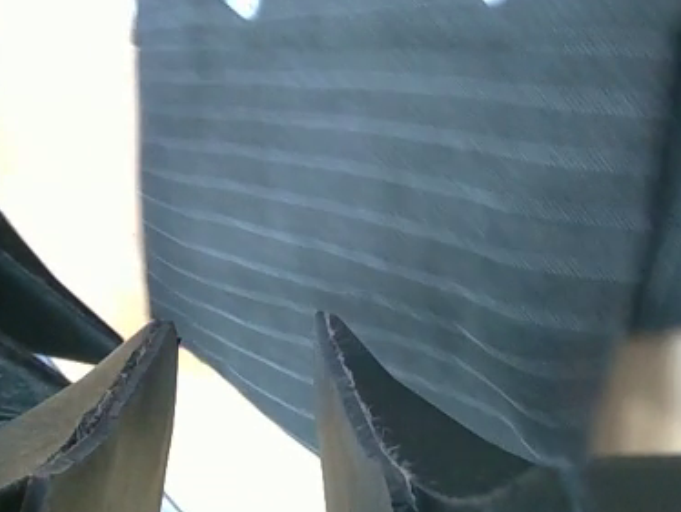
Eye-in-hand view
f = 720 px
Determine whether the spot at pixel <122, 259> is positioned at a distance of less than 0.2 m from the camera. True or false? False
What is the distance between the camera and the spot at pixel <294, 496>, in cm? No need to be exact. 30
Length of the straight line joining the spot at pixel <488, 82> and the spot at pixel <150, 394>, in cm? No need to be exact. 11
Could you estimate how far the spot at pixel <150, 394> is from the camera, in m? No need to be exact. 0.11
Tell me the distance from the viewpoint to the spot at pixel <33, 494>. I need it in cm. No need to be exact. 6
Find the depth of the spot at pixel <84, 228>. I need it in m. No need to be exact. 0.42
